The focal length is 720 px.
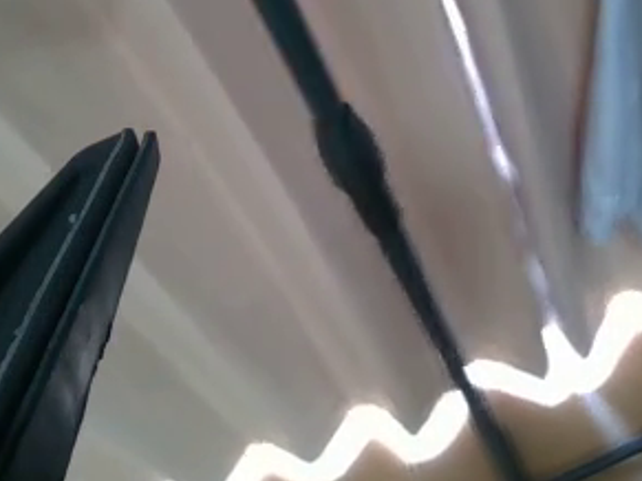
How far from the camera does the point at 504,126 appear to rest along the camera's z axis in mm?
735

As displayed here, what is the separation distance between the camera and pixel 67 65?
2.014 feet

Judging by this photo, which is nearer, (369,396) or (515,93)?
(515,93)

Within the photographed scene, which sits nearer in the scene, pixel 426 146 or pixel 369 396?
pixel 426 146

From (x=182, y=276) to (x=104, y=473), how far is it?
1.552ft

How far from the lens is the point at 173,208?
75.5 centimetres

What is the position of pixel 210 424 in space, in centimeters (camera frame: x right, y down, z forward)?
(-16.6, 27.0, 109.7)

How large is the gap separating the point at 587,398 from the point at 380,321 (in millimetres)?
398

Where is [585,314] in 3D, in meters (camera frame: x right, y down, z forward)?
(0.380, 0.107, 1.035)

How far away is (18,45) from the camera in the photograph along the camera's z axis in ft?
1.931

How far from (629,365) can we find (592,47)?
0.595 metres

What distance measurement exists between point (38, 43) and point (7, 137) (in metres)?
0.102

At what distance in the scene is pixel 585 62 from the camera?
0.713 m

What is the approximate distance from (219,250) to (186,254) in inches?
1.42

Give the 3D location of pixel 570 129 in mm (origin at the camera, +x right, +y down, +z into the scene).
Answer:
(267, -121, 762)

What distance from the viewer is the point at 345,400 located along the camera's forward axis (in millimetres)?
1114

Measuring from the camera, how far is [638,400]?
3.511ft

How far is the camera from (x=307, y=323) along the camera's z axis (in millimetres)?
943

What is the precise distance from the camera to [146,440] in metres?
1.094

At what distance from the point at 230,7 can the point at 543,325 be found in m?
0.666
